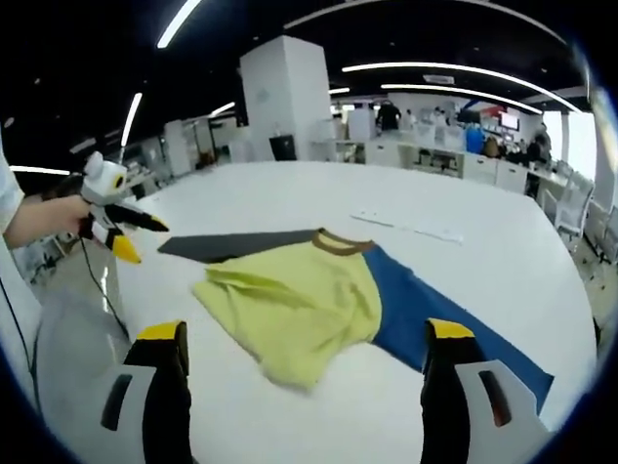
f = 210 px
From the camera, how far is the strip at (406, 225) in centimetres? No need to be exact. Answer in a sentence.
From where the picture was taken, the strip at (406, 225) is about 47 cm away.
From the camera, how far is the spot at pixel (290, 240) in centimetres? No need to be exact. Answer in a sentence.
From where the picture was taken, the spot at pixel (290, 240) is about 47 cm away.
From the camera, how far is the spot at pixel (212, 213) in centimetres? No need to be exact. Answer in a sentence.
From where the picture was taken, the spot at pixel (212, 213) is about 70 cm away.
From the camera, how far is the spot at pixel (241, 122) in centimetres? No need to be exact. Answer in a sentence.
From where the picture was taken, the spot at pixel (241, 122) is about 318 cm away.
